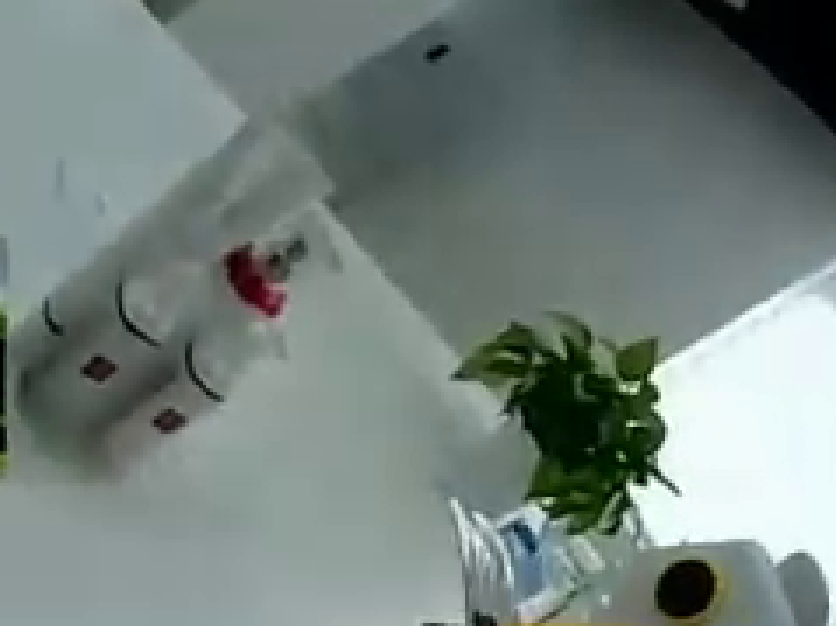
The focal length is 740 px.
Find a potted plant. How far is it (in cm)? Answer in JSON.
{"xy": [575, 389], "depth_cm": 111.0}
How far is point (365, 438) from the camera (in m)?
0.821
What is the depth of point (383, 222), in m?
3.284
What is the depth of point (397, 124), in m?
3.470
